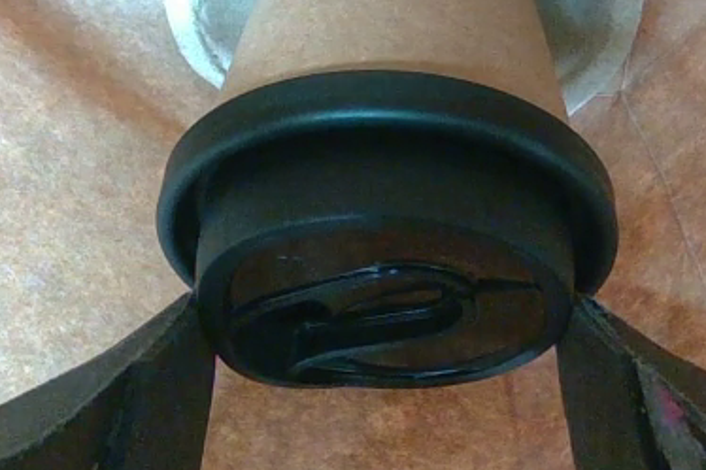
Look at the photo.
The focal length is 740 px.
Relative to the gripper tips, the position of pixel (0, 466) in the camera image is lower.
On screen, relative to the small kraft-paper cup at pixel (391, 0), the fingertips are lower.
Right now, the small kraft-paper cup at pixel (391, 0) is 6.1 cm from the gripper tips.
